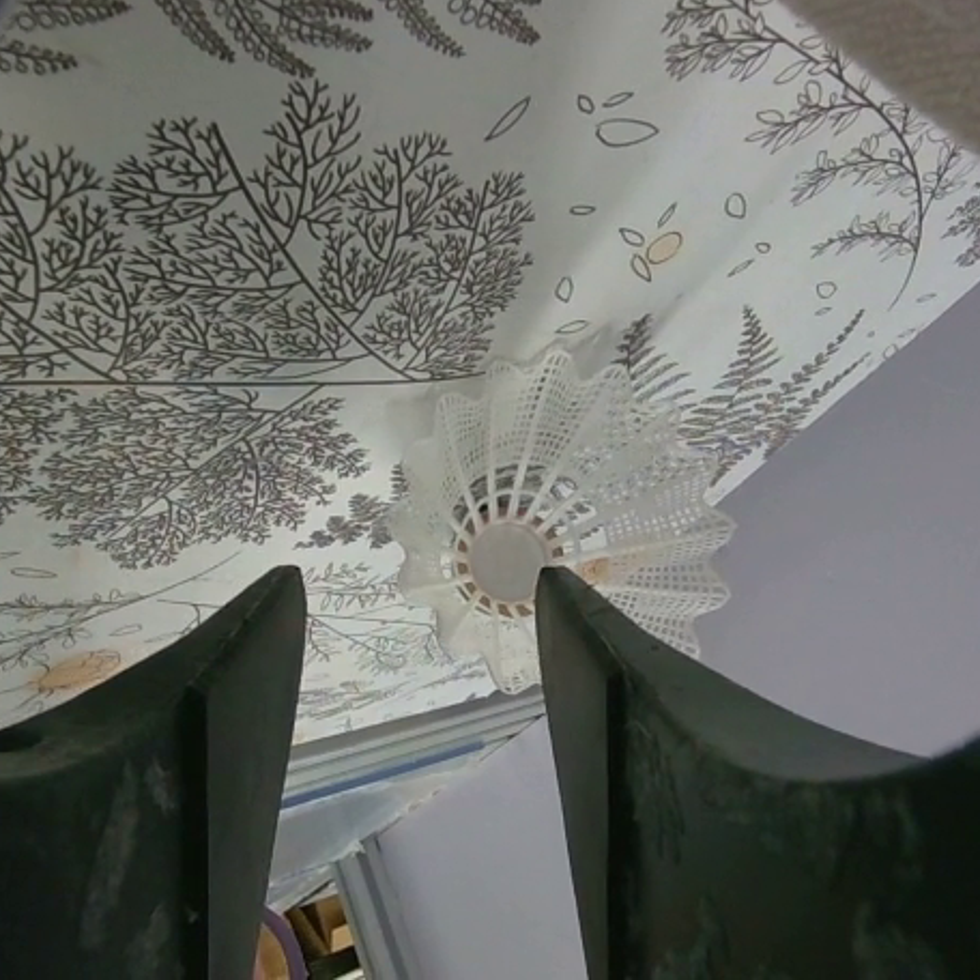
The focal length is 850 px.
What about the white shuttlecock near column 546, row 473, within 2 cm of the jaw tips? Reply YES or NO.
NO
